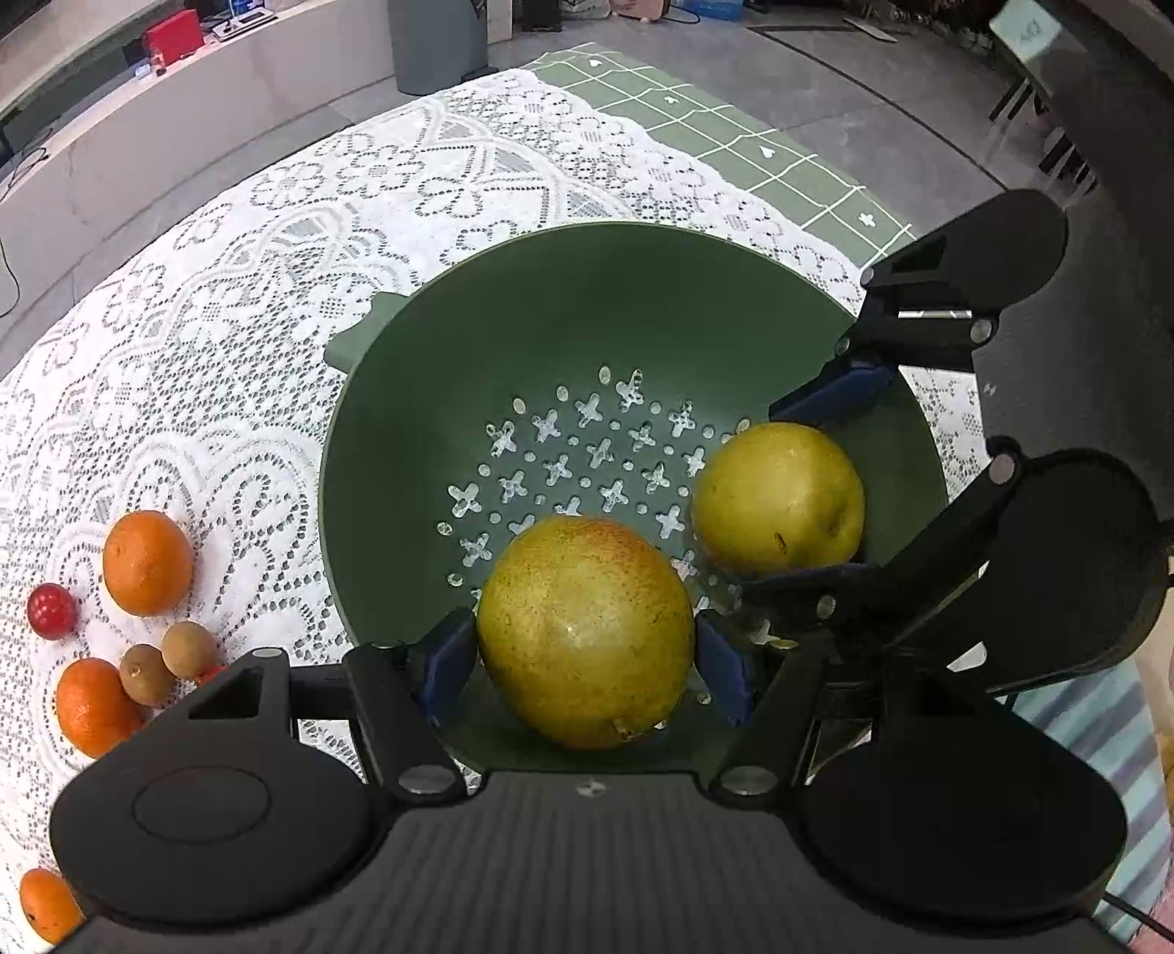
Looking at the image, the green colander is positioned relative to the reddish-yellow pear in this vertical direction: up.
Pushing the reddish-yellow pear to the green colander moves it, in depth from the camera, farther
